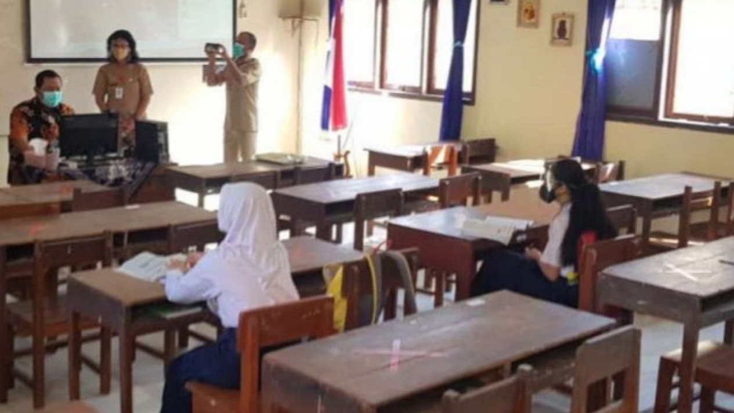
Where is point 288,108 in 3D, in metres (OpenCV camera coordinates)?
(-0.82, -1.02, 10.46)

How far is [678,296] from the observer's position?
3.72 m

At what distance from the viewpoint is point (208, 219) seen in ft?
15.5

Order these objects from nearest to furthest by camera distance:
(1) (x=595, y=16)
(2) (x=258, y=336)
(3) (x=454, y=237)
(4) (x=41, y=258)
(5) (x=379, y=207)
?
(2) (x=258, y=336)
(4) (x=41, y=258)
(3) (x=454, y=237)
(5) (x=379, y=207)
(1) (x=595, y=16)

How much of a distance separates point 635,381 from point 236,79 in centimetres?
566

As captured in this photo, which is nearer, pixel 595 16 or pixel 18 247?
pixel 18 247

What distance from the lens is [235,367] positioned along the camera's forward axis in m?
3.37

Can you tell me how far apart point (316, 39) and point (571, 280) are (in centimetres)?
620

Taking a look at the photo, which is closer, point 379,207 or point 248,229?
point 248,229

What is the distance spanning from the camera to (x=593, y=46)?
7.75 m

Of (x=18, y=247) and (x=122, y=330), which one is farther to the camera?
(x=18, y=247)

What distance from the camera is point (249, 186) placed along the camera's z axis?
359 centimetres

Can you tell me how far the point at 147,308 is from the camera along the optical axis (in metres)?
3.67

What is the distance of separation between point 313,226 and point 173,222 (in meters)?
1.30

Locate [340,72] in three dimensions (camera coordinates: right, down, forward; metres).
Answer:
(-0.25, -1.27, 9.54)

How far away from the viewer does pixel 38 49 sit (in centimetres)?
843

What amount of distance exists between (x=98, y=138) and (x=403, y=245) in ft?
8.11

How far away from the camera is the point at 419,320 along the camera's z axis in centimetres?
331

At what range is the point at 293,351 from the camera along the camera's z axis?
2.93 meters

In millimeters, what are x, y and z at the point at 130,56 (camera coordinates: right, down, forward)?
(-1779, -1132, 7531)

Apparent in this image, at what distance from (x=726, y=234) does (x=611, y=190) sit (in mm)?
885

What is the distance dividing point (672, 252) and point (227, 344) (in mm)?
2084

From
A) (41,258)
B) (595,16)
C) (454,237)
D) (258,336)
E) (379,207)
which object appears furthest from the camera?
(595,16)
